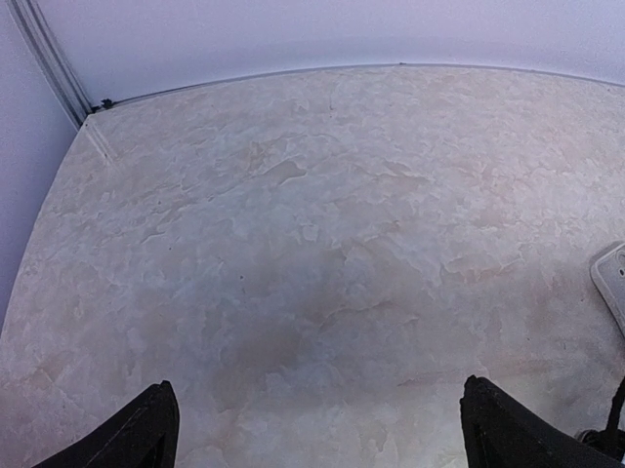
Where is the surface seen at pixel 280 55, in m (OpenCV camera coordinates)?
(-0.048, -0.267, 0.465)

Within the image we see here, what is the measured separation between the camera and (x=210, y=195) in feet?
1.104

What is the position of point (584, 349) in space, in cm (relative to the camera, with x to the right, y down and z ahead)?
(23.0, 9.8, 21.8)

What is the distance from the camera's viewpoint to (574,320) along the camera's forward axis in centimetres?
23.3

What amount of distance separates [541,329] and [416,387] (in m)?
0.119

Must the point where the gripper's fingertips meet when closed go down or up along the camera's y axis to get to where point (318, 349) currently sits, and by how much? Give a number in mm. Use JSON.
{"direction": "down", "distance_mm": 35}

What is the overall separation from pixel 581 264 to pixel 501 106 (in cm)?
23.6

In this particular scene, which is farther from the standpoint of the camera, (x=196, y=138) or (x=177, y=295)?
(x=196, y=138)

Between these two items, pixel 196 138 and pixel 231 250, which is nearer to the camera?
pixel 231 250

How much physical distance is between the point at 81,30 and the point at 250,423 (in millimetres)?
562

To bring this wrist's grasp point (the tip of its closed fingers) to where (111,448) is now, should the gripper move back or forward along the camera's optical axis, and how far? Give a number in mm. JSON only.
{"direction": "back", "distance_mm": 36}

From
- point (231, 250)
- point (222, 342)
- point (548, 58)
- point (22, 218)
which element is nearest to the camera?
point (222, 342)

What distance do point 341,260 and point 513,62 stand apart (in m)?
0.472

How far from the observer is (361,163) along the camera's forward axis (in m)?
0.344

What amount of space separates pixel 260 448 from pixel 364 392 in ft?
0.279

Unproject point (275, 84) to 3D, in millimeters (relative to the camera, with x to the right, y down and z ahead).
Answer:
(-51, -203, 436)

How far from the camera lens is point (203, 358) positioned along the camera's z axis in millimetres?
248

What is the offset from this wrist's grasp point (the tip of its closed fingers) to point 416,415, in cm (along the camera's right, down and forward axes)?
(7.1, 7.7, 11.9)

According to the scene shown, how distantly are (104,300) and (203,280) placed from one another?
4.09 inches

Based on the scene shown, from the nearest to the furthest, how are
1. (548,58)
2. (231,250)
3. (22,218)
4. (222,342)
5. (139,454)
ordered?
1. (139,454)
2. (222,342)
3. (231,250)
4. (22,218)
5. (548,58)

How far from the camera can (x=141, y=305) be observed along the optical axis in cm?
27.6

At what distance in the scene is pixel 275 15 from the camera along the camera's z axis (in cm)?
40.8

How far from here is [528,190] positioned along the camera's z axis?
0.311 meters

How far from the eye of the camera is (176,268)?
0.963 ft

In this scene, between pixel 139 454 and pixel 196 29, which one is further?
pixel 196 29

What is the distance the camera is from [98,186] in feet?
1.192

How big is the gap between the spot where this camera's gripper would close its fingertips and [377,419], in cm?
15.1
